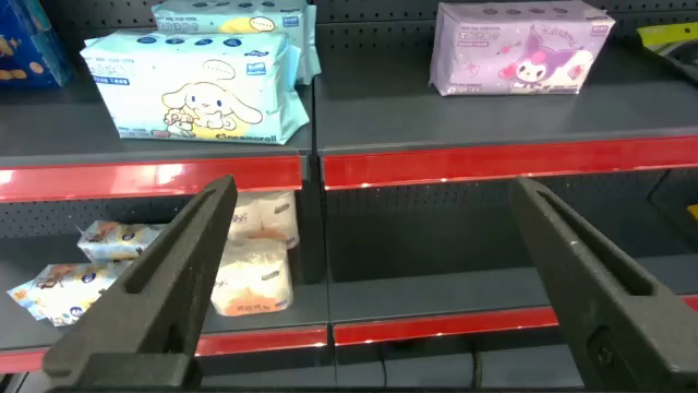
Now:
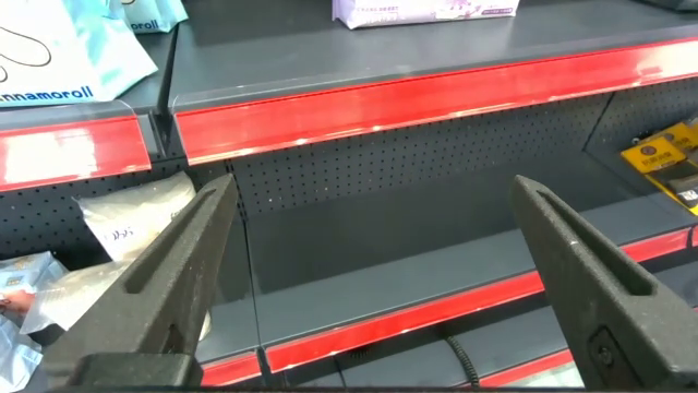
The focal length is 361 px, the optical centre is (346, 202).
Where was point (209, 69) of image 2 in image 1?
[342, 123]
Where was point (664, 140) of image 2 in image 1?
out of view
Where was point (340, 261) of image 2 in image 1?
[401, 266]
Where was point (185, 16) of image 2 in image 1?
[320, 71]
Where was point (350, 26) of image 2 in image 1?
[442, 94]
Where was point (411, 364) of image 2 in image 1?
[448, 367]
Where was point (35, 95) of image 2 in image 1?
[245, 138]
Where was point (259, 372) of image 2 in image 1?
[325, 343]
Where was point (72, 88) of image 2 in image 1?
[266, 136]
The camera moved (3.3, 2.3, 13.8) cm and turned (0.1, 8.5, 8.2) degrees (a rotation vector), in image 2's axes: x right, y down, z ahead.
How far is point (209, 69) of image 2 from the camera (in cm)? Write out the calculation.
Match in image 1: (342, 123)
Lens distortion: small
With the camera's turn undone = (342, 123) rotated by (-0.1, -8.5, -8.2) degrees = (277, 128)
Disparity in x = 277 - 209 = 68 px
Pixels from centre = 277 - 346 = -69 px
Depth = (focal length · move right - pixels from centre · move ahead) / disparity = (361 · 3.3 - (-69) · 13.8) / 68 = (1191.3 - (-952.2)) / 68 = 2143.5 / 68 = 31.5 cm
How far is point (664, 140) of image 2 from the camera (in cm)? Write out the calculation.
Match in image 1: out of view, so can't triangulate
Depth ≈ 85.0 cm
